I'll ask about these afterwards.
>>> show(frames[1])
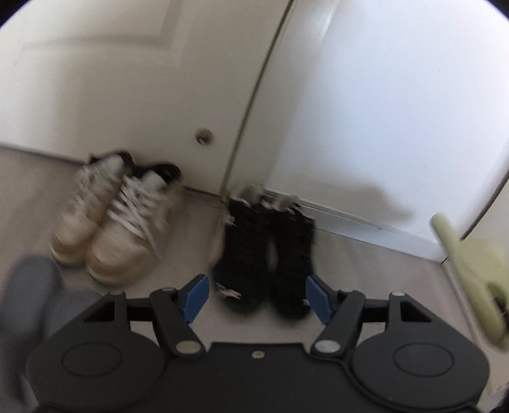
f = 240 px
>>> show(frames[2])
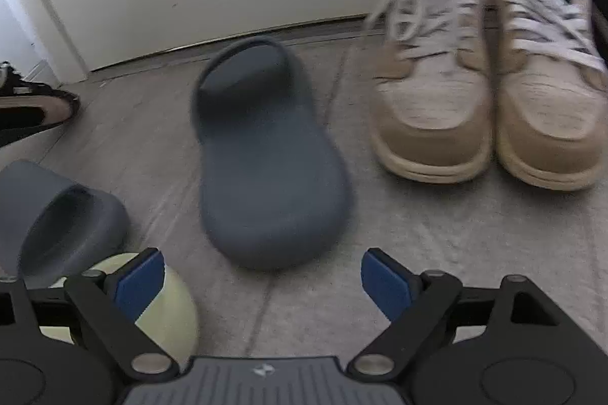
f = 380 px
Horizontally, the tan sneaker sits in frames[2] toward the right.
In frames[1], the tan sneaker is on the left.
